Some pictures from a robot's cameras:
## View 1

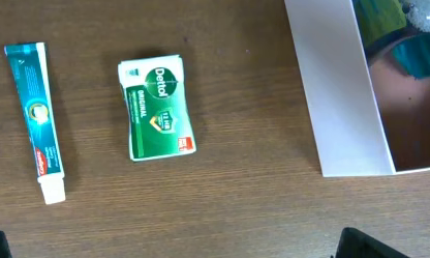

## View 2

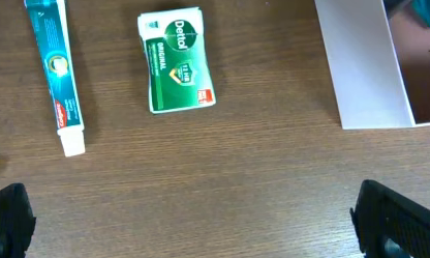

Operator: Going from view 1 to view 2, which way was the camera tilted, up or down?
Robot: Down.
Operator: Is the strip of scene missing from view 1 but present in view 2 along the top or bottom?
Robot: Bottom.
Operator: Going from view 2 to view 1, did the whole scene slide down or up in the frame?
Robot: Down.
